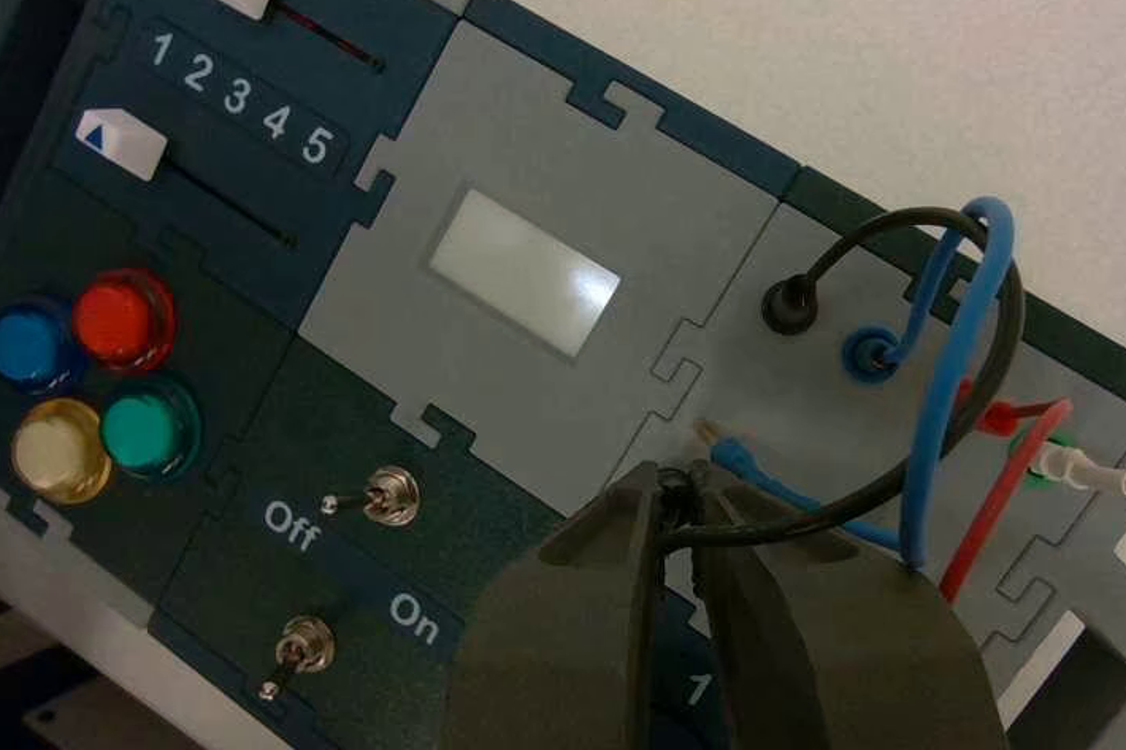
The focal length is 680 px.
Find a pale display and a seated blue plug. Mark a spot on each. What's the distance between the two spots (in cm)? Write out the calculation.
Pale display: at (527, 275), depth ≈ 18.3 cm
Seated blue plug: at (869, 354), depth ≈ 16.4 cm
Offset in the image plane ≈ 8.9 cm
Depth offset = 18.3 - 16.4 = 1.9 cm
Straight-line distance = sqrt(offset in the image plane^2 + depth offset^2) = sqrt(8.9^2 + 1.9^2) = 9.1 cm
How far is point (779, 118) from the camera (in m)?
0.253
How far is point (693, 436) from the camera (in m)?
0.176
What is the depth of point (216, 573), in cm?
20.6
